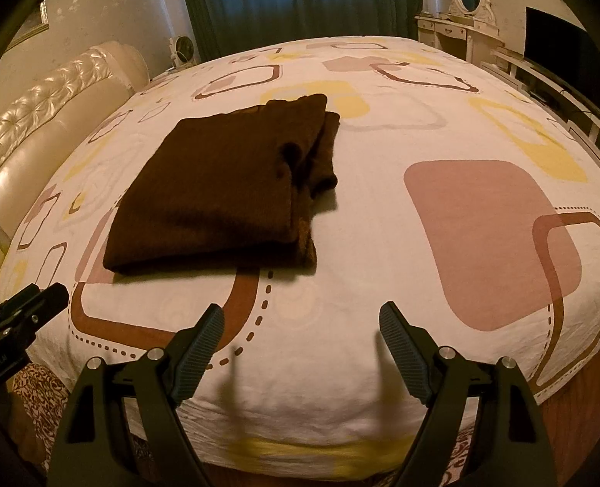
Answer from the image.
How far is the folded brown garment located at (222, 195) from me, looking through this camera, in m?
That's 0.155 meters.

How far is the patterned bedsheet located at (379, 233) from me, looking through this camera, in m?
That's 0.162 meters.

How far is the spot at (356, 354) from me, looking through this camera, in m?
That's 0.117 meters.

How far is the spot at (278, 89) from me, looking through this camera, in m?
That's 0.396 meters.

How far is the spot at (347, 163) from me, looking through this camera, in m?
That's 0.215 meters.

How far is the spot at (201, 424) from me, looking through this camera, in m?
That's 0.100 meters.

